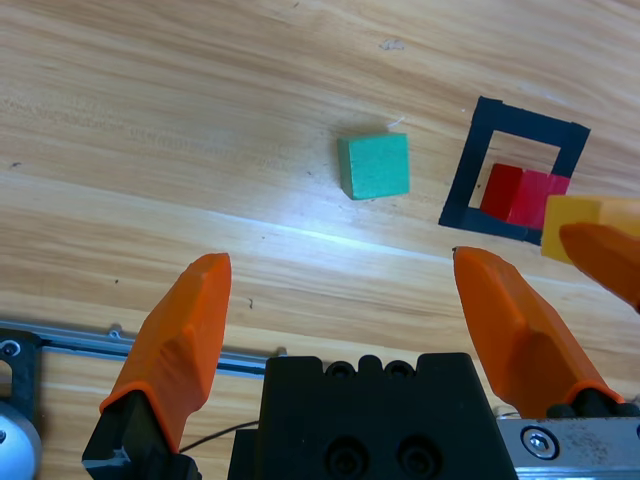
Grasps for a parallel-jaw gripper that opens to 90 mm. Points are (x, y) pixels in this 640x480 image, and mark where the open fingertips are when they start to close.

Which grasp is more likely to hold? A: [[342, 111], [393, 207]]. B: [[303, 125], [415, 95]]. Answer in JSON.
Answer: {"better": "A", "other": "slips"}

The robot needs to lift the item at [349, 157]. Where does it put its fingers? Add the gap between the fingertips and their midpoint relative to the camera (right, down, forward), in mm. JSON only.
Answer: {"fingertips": [[324, 172], [409, 149]], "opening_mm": 65, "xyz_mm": [35, -61, 289]}

